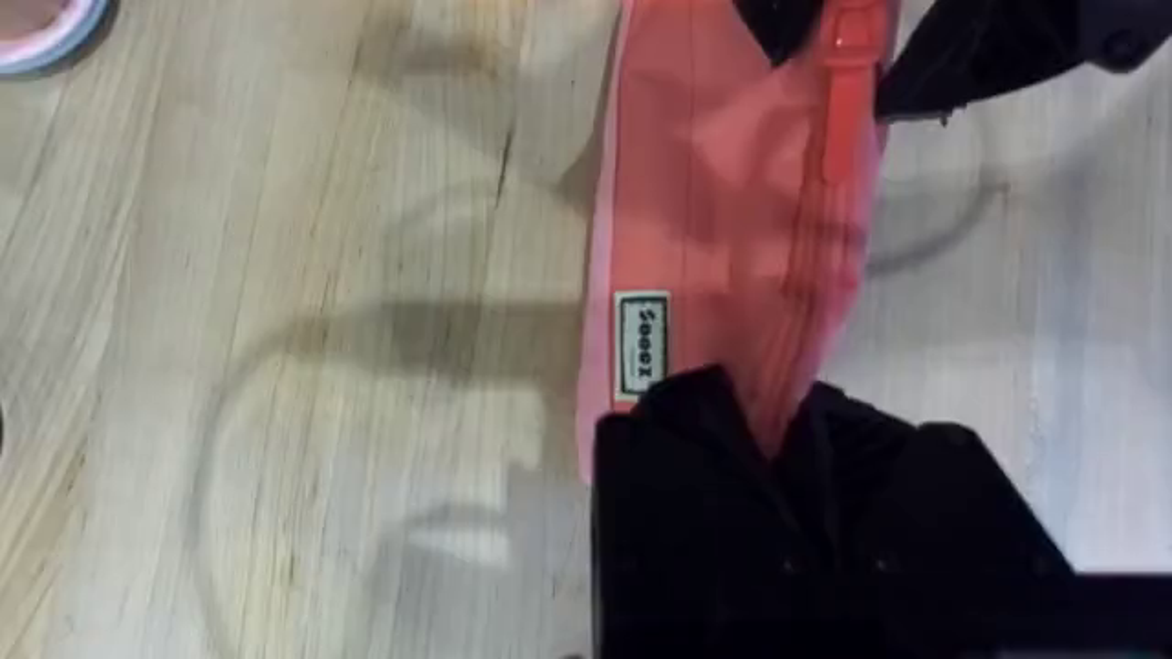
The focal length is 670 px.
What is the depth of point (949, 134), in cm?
28.3
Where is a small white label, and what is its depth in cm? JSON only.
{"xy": [638, 345], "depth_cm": 22.4}
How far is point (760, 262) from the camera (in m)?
0.200
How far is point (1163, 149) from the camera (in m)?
0.289
